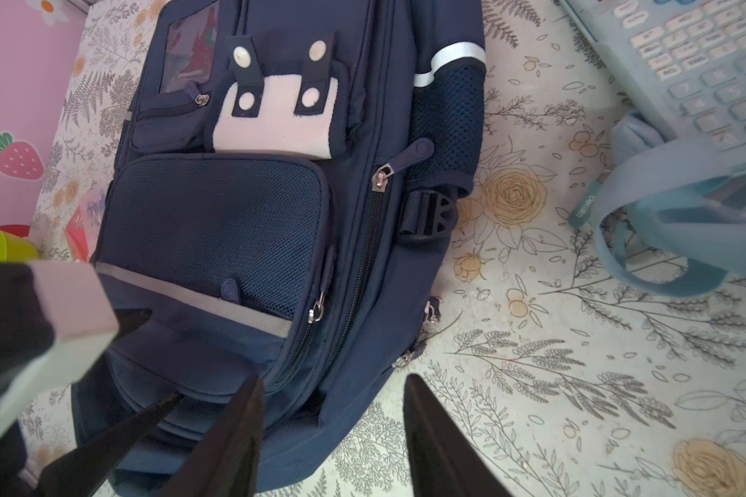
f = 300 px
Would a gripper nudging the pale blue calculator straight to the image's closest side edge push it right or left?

Right

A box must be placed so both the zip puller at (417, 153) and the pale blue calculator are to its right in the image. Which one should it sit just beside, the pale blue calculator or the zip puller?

The zip puller

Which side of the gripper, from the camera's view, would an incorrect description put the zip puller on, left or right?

Left

